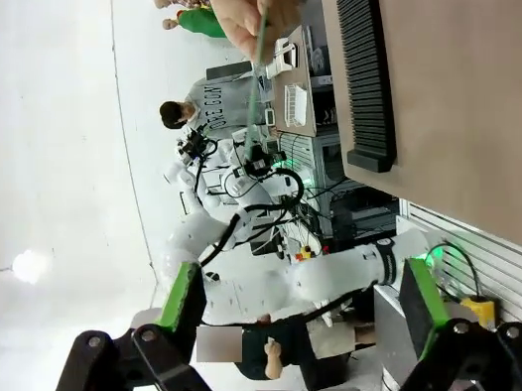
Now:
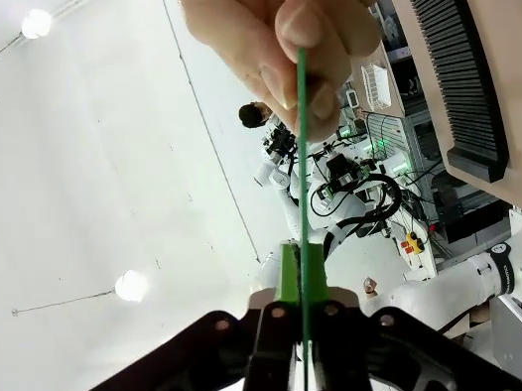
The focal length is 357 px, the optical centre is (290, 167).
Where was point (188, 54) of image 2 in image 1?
[120, 47]
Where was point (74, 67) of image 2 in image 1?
[12, 36]
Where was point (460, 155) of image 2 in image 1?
[357, 153]
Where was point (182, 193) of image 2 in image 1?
[87, 183]
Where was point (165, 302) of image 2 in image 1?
[56, 292]
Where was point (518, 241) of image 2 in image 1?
[402, 239]
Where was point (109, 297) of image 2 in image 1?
[5, 274]
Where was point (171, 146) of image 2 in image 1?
[85, 135]
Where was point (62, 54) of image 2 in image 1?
[3, 19]
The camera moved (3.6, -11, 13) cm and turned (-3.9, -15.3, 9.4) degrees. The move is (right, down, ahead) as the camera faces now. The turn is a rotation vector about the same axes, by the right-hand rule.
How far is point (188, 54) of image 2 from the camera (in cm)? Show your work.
Same point in image 1: (120, 47)
Lens distortion: too large to triangulate
Estimated depth ≈ 498.9 cm
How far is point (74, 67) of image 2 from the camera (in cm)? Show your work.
Same point in image 1: (12, 36)
Lens distortion: too large to triangulate
Estimated depth ≈ 462.5 cm
